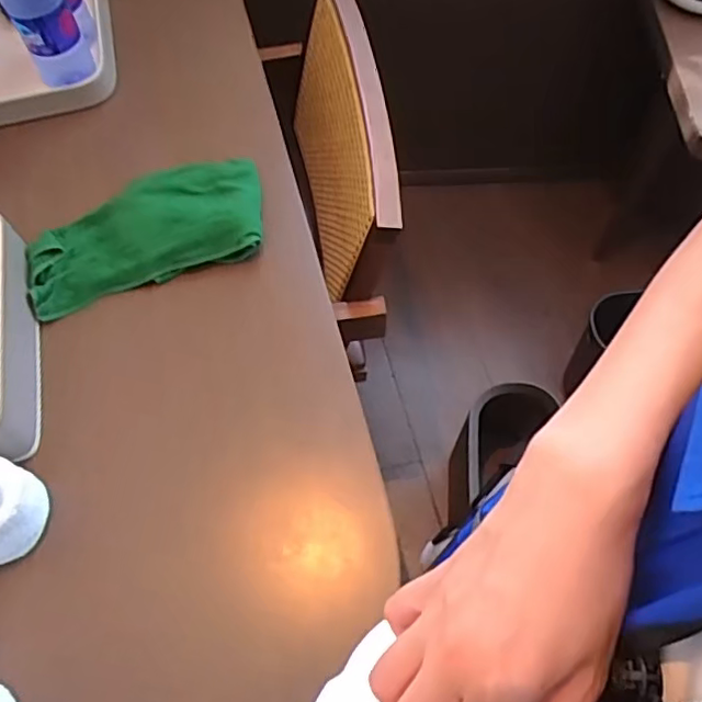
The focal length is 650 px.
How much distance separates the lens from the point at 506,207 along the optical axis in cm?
169.7

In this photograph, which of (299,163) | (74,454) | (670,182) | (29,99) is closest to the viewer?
(74,454)

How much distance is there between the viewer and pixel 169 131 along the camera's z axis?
859 millimetres

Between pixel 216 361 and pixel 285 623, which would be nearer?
pixel 285 623

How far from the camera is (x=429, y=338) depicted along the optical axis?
4.953 ft

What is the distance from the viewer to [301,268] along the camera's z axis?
2.304 ft

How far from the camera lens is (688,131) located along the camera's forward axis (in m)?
1.060

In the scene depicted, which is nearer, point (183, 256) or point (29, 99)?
point (183, 256)

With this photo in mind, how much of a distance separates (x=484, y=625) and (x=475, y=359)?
1290 mm

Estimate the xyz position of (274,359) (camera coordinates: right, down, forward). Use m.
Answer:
(-0.077, 0.008, 0.658)

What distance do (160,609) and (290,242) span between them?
38.6cm

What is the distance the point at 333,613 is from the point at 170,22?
808mm

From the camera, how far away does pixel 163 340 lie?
659mm

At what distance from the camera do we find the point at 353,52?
825 millimetres

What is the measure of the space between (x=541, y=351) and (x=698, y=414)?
1.330 meters

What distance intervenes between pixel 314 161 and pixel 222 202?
35.9cm

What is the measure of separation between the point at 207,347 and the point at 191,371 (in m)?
0.031

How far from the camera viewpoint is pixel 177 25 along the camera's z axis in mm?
911

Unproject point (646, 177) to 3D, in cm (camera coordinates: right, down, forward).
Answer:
(79.0, -46.5, 173.3)

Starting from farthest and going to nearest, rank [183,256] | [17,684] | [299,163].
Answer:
[299,163], [183,256], [17,684]

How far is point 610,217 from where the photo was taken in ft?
5.556

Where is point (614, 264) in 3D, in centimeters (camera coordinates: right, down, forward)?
(66.2, -21.6, 162.6)

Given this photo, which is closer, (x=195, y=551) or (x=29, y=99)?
(x=195, y=551)
